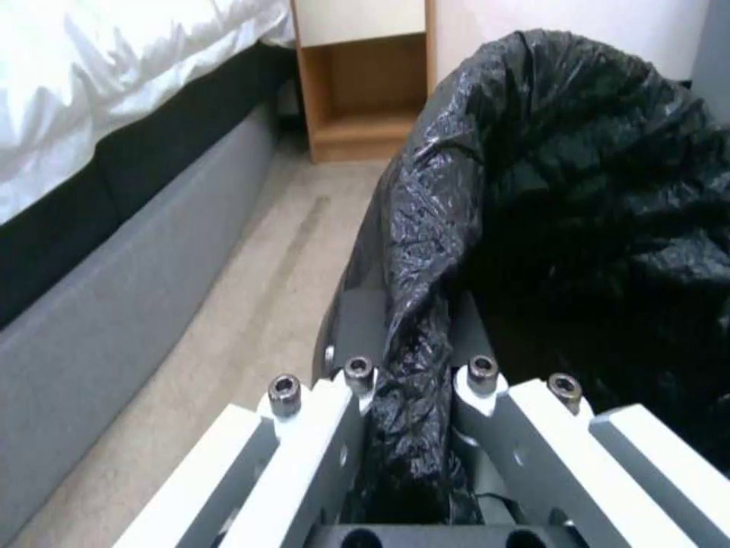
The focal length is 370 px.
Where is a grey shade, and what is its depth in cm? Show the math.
Location: (87, 345)
Edge pixels: (71, 272), (167, 353)
Apparent span = √((167 - 71)² + (353 - 272)²) = 126 px
Actual span ≈ 18.9 cm
Distance from the camera = focal length × actual span / apparent span = 370 × 18.9 / 126 = 55.5 cm
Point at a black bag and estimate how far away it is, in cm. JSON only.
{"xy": [556, 187], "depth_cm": 17.0}
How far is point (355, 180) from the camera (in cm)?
111.7
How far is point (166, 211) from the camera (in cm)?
67.8
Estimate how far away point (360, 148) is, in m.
1.213
